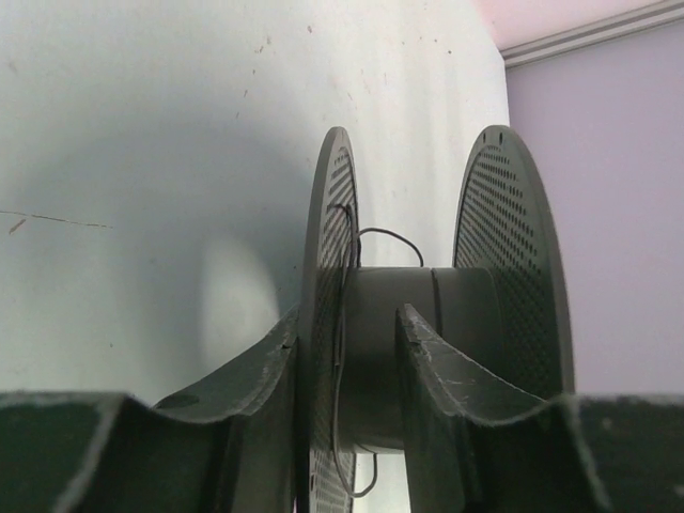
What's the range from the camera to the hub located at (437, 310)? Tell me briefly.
Depth: 17.1 centimeters.
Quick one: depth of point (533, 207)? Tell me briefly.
Estimated at 14.6 centimeters.
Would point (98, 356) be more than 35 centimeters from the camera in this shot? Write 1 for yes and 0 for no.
0
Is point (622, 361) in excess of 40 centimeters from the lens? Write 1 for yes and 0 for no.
1
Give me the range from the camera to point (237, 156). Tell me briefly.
22.8 centimeters, roughly.
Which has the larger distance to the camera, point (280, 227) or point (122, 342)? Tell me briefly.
Point (280, 227) is further away.
